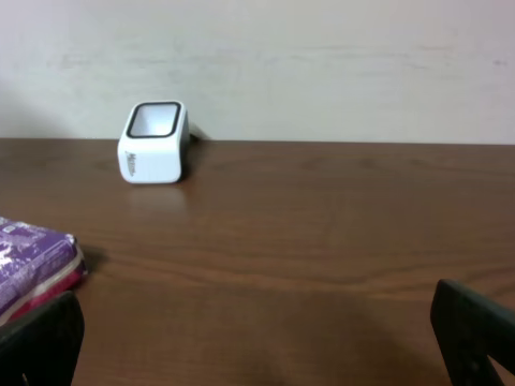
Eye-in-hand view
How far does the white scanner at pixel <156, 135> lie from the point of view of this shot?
48.1cm.

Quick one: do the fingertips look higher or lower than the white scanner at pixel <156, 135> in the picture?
Lower.

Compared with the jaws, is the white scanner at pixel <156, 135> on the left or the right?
Left.

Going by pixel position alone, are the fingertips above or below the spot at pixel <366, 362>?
Above.

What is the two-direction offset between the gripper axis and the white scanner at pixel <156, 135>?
13.1cm left, 5.8cm down.

